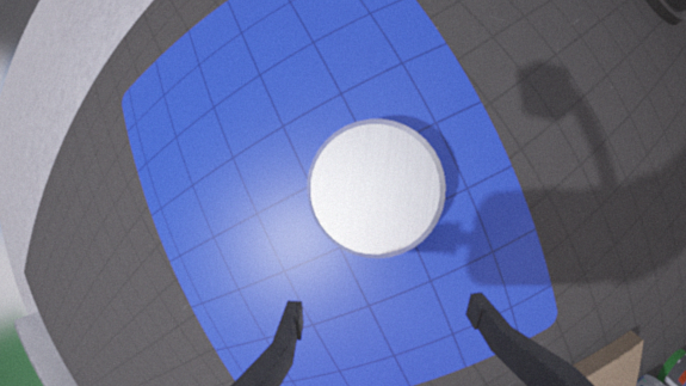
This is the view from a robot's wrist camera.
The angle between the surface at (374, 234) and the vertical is 90°.
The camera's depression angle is 78°.
